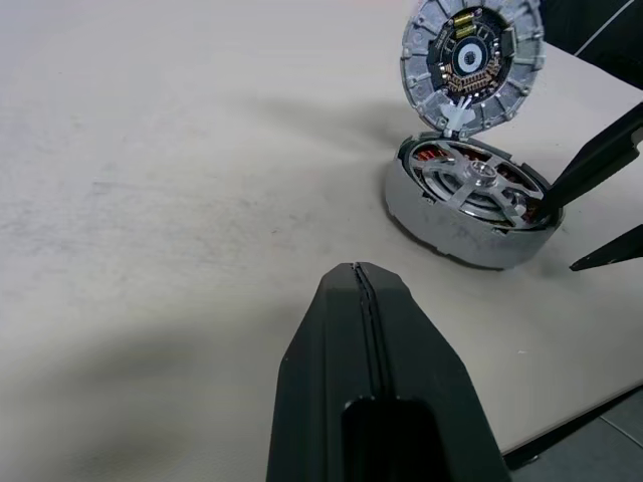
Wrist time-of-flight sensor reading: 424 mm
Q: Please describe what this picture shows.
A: A dark gripper extends over a pale tabletop, where an opened round metal device reveals a circuit board and a spoked internal part, with another dark pair of gripper fingers reaching in from the right.
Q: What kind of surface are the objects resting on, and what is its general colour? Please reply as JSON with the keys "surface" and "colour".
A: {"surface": "tabletop", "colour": "off-white"}
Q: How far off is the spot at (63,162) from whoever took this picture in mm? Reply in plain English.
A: From where the picture was taken, the spot at (63,162) is about 178mm away.
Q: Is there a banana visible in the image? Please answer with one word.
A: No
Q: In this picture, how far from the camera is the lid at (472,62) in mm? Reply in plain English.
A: Relative to the camera, the lid at (472,62) sits at a depth of 218mm.
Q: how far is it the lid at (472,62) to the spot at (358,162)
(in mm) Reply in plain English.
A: distance from the lid at (472,62) to the spot at (358,162) is roughly 84mm
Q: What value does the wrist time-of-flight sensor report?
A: The wrist time-of-flight sensor reports 424 mm.
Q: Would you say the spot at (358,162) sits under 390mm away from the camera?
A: Yes.
